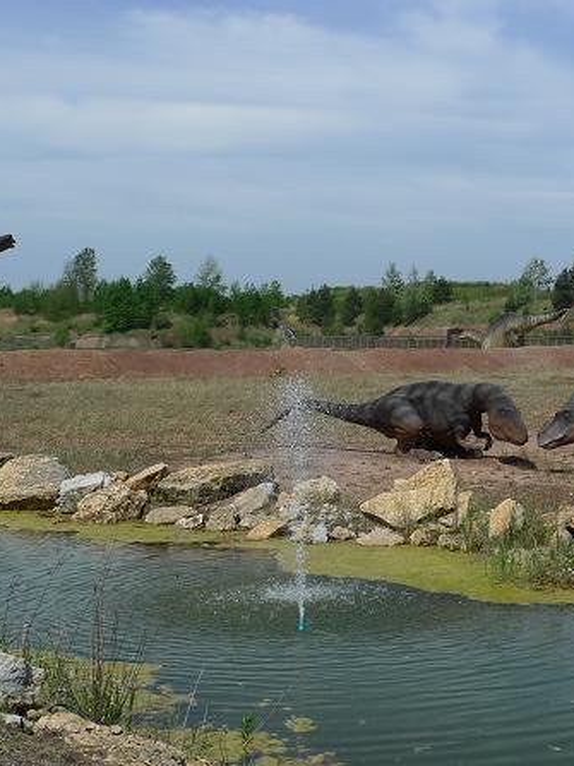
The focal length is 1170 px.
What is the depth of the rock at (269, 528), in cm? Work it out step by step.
Edges: (247, 539), (285, 521)
Real size ≈ 40.2 cm
Apparent size = √((285 − 247)² + (539 − 521)²) = 42 px
Distance from the camera = focal length × real size ÷ apparent size = 1170 × 40.2 ÷ 42 = 1119.9 cm
